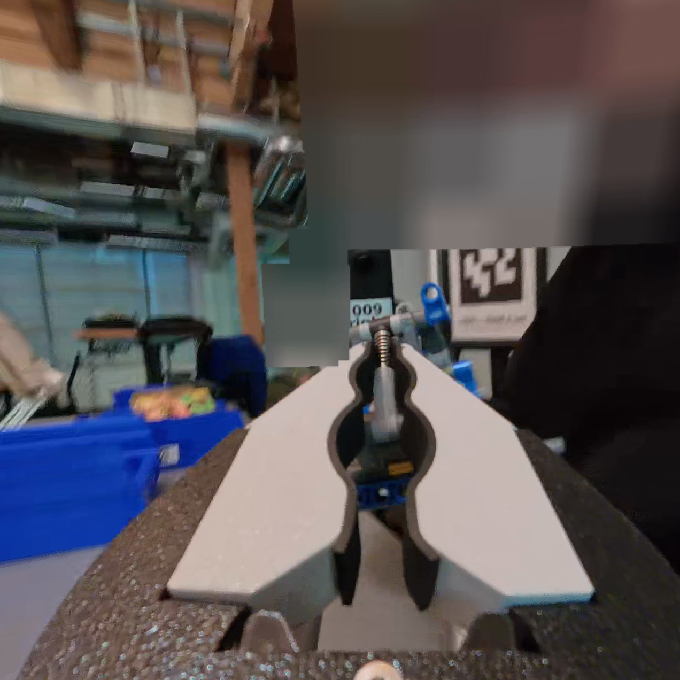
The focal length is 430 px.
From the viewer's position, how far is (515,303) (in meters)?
0.75

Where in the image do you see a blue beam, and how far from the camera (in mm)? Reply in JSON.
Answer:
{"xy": [380, 496], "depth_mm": 133}

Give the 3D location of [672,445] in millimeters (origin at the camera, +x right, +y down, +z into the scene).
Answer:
(210, 67, 244)

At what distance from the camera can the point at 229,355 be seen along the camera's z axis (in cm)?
377.1

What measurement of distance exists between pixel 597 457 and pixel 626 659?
29.7 cm

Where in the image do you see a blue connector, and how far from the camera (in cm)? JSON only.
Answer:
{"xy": [433, 303], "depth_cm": 18.4}

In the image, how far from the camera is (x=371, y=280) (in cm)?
34.7

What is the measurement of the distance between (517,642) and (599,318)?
0.34 m

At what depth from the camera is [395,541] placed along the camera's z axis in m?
0.38

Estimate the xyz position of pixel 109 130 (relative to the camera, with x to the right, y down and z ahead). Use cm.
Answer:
(-165.3, -149.4, 359.1)

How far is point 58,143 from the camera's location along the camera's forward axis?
5.19 meters

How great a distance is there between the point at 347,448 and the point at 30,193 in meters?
6.41

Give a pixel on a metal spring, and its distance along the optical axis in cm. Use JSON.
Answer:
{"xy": [383, 346], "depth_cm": 13.8}

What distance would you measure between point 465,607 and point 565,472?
0.03 metres

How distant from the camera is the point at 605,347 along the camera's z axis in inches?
12.38

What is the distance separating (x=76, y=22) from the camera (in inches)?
145.11

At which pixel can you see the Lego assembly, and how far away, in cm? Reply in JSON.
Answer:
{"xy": [385, 414], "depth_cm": 12.9}

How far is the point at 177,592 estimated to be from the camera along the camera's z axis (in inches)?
2.46
